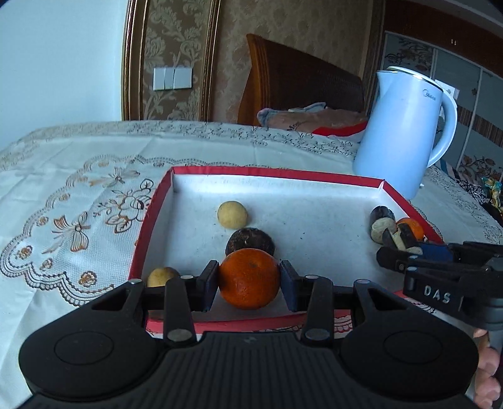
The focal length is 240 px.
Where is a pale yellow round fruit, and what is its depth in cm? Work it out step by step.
Location: (232, 215)
Endpoints: (217, 215), (248, 215)
Size in pixels = 248 − 217 = 31 px
Physical size ≈ 3.1 cm
Distance = focal length × physical size / size in pixels = 240 × 3.1 / 31 = 24.0 cm
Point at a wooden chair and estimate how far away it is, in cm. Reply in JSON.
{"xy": [299, 79], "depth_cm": 127.9}
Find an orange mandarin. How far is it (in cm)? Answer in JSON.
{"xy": [248, 278], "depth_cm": 13.2}
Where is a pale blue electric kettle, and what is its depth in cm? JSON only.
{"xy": [406, 132], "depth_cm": 32.6}
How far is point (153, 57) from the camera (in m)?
0.696
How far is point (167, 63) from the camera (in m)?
0.750
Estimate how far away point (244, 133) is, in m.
0.530
